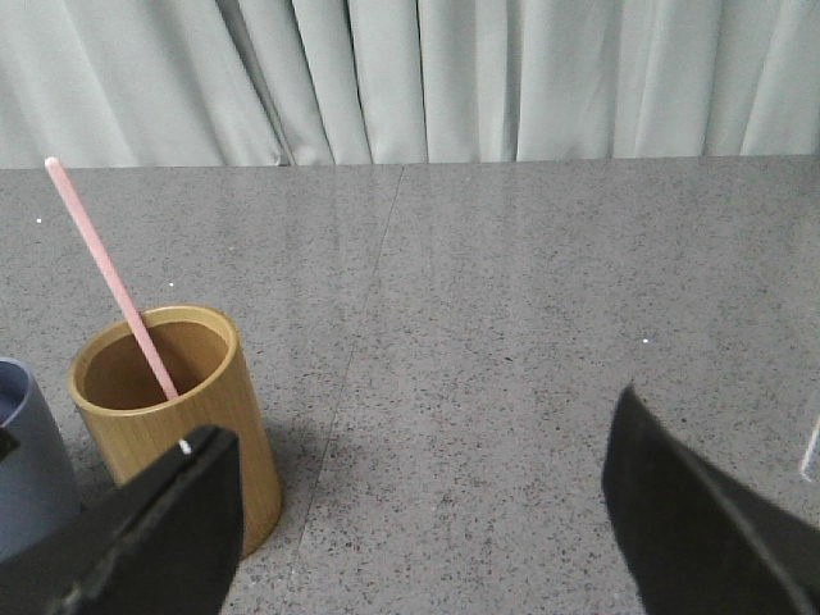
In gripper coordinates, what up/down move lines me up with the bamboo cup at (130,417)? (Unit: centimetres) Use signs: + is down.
7.9
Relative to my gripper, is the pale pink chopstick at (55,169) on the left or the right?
left
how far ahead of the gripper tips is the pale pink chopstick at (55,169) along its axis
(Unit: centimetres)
21.1
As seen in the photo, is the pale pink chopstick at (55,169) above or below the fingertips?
above
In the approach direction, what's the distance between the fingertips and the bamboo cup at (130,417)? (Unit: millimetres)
146
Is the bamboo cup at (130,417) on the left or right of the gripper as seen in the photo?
left
